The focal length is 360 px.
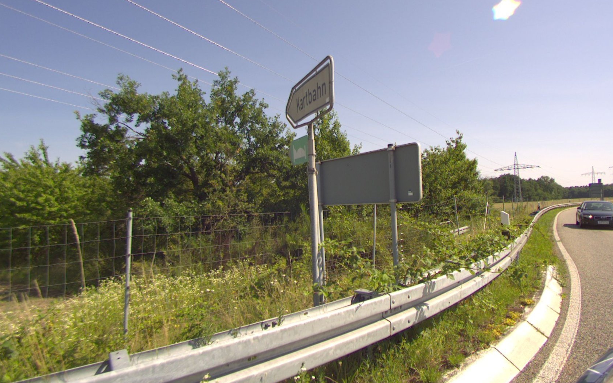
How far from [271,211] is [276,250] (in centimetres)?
375

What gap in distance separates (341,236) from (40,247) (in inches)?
601

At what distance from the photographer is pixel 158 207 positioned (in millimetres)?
12415

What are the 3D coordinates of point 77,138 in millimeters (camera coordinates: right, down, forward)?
(-8132, -1812, 12934)

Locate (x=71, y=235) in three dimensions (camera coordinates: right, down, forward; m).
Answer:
(-10.90, 1.95, 16.89)

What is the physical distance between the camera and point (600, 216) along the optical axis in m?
18.2

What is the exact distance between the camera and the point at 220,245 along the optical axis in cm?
1063

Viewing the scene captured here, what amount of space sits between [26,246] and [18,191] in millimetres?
2732

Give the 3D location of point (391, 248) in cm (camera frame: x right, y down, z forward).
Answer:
(250, 161, 1063)

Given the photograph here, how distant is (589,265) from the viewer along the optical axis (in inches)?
304

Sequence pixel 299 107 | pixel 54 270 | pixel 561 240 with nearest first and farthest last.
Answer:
pixel 299 107 < pixel 561 240 < pixel 54 270

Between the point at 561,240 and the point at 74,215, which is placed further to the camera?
the point at 74,215

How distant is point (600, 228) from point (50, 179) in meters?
25.9

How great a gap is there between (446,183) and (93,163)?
17.7m

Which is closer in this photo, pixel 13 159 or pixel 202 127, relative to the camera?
pixel 202 127

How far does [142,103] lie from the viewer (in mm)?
12803

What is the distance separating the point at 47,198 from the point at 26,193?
2.39 m

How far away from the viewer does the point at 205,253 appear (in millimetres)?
10693

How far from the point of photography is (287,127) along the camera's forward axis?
15321 mm

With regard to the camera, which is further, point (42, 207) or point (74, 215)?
point (74, 215)

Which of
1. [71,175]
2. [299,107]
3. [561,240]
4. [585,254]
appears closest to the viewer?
[299,107]

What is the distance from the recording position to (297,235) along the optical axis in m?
10.2

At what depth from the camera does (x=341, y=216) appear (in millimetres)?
12184
